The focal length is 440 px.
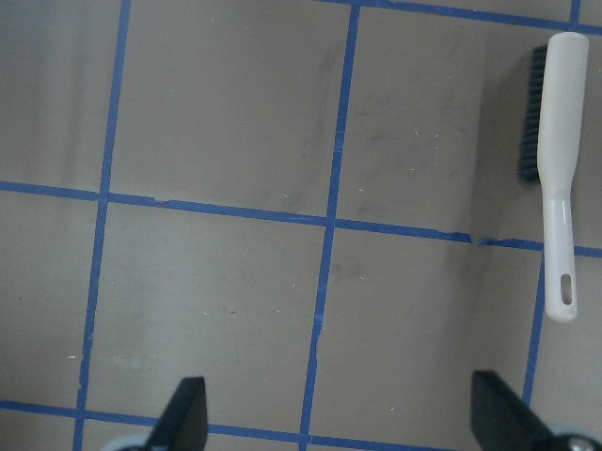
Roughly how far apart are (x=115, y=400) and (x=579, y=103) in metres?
0.566

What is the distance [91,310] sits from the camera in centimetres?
47.1

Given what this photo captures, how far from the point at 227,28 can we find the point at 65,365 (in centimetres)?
40.2

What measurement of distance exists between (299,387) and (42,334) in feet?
0.933

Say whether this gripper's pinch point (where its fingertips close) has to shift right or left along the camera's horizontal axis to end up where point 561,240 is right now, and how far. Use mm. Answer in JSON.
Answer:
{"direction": "right", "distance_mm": 227}

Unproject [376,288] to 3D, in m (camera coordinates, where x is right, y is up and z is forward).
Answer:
(0.081, -0.067, 0.472)

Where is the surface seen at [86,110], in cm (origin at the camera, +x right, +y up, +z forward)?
(-23.0, 12.4, 46.3)

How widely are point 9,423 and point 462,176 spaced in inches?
22.12

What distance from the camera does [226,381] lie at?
475mm

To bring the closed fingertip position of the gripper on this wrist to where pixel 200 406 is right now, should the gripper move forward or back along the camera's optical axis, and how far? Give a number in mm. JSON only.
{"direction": "back", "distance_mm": 22}

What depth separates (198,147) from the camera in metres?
0.466

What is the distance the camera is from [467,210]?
47.0cm

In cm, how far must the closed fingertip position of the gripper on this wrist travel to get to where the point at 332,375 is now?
33.2

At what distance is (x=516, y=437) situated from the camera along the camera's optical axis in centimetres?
11.4

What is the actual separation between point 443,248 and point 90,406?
420 mm

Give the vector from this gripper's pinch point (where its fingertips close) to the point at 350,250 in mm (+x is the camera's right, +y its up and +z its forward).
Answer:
(40, 33, 310)

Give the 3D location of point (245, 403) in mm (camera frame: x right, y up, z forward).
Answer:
(-61, -193, 476)

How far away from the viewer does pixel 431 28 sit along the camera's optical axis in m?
0.463

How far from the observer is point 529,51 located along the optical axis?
0.464m

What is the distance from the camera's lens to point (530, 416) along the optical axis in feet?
0.374

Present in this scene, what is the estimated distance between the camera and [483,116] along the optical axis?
0.467m

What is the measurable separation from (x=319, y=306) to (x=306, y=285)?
0.090 ft
